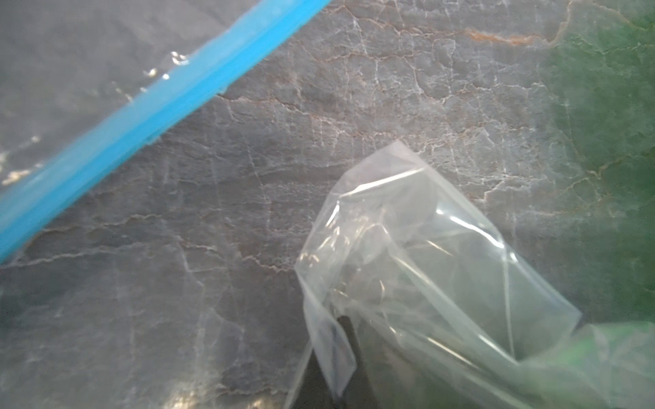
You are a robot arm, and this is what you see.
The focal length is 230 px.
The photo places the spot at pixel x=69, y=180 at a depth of 6.1 cm.
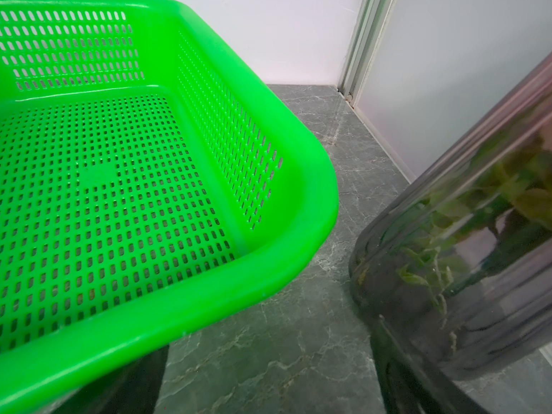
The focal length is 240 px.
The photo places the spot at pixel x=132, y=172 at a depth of 21.5 cm.
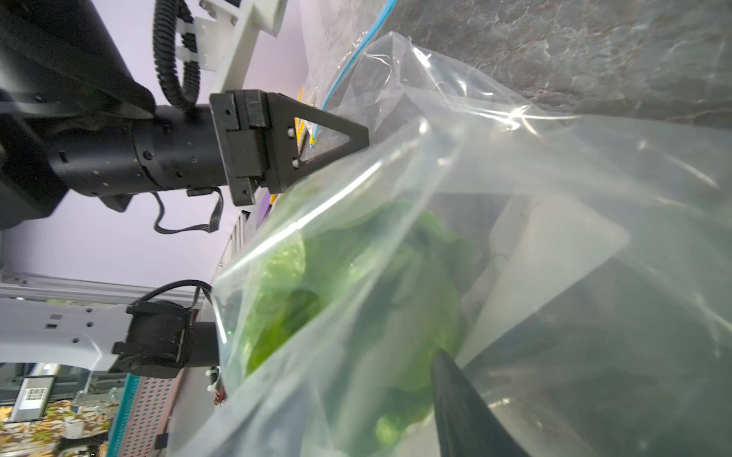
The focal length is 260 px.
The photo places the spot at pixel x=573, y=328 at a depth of 10.0 cm.
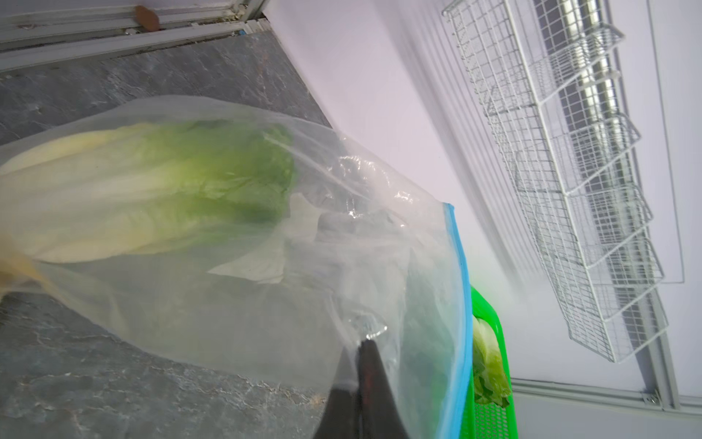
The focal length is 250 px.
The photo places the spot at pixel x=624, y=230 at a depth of 41.4 cm.
